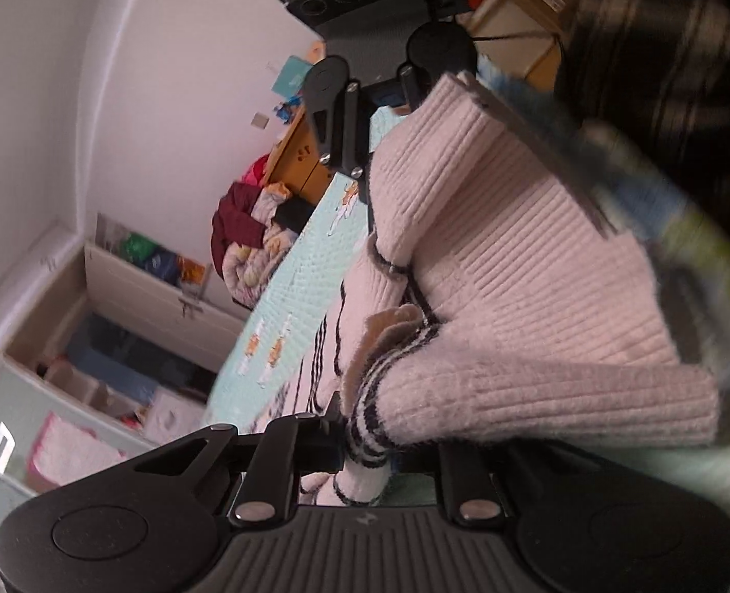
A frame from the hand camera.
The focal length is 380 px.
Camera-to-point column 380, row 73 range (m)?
0.21
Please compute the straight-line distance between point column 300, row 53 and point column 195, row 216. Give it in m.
1.34
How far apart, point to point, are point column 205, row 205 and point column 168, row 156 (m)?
0.44
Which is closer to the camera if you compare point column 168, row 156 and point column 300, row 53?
point column 300, row 53
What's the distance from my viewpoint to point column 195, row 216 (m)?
2.47
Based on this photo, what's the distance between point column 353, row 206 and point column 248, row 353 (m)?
0.60
